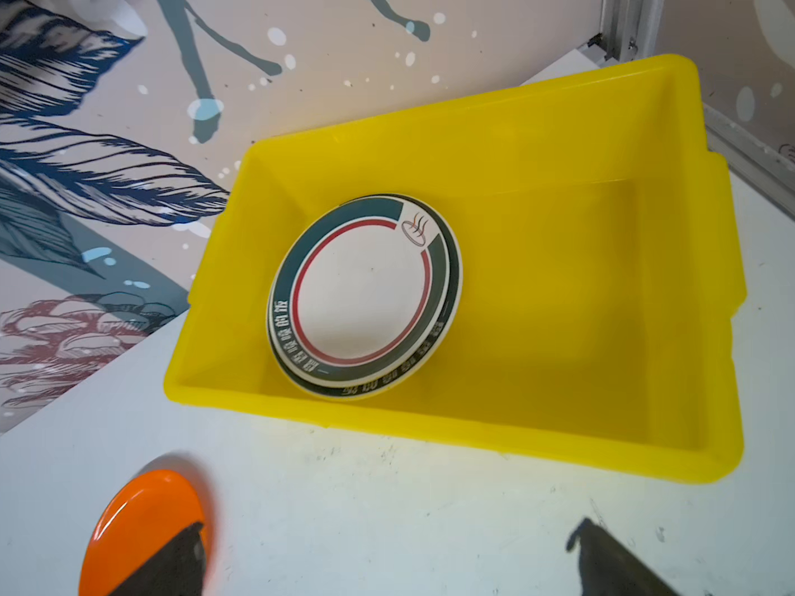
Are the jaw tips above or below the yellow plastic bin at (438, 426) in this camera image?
below

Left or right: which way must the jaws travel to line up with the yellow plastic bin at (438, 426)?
right

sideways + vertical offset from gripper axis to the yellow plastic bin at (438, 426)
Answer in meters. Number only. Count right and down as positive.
(0.025, 0.051)

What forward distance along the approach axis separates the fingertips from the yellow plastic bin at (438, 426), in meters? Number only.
0.104

